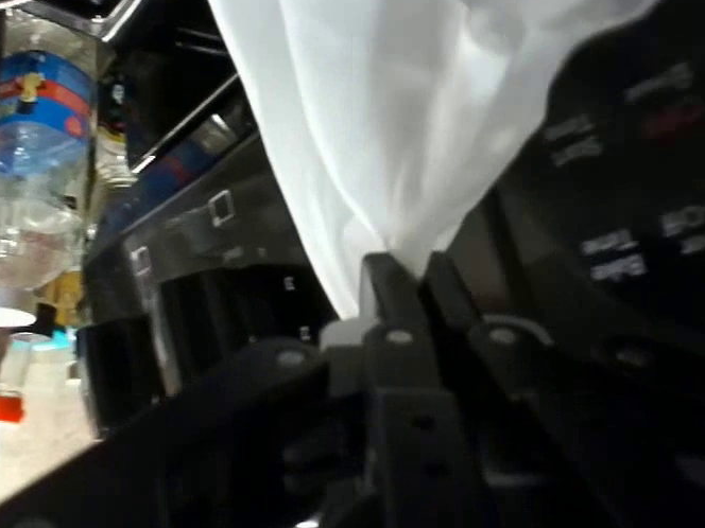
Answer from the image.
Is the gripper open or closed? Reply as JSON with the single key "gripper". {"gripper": "closed"}
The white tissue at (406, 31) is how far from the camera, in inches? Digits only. 6.8
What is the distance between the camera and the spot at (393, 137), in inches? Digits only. 6.7
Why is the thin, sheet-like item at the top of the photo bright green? It isn't green; it's white.
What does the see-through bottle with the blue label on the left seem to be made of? Clear plastic
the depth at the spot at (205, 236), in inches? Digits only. 12.3
